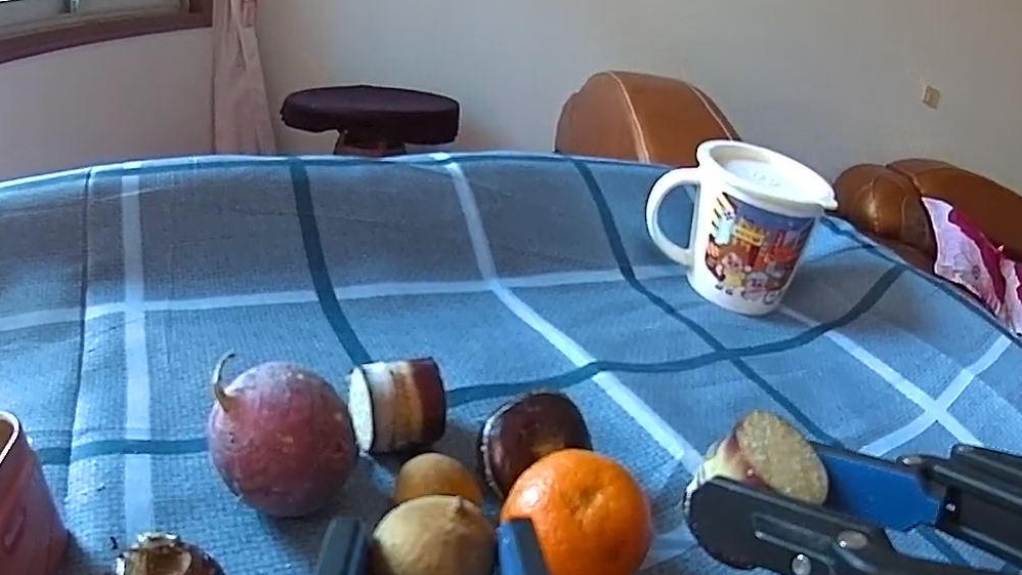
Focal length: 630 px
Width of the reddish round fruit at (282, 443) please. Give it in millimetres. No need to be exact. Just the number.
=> 49
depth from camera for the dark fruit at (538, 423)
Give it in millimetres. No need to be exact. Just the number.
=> 218
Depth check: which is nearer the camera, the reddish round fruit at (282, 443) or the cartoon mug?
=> reddish round fruit
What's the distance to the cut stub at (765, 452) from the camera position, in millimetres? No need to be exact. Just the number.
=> 146
